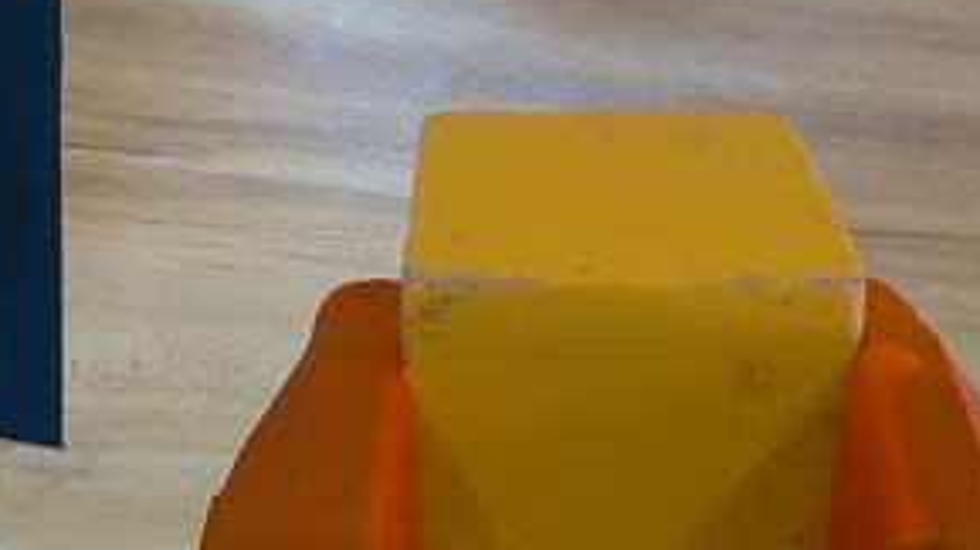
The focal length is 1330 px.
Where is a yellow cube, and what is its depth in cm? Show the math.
Position in the image: (632, 283)
Edge pixels: (408, 368), (846, 368)
Apparent size = 846 - 408 = 438 px
Physical size: about 4.0 cm
Distance from the camera = focal length * physical size / apparent size = 1330 * 4.0 / 438 = 12.1 cm
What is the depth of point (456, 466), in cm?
12.6
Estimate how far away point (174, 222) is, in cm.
25.9
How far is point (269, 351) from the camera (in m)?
0.271
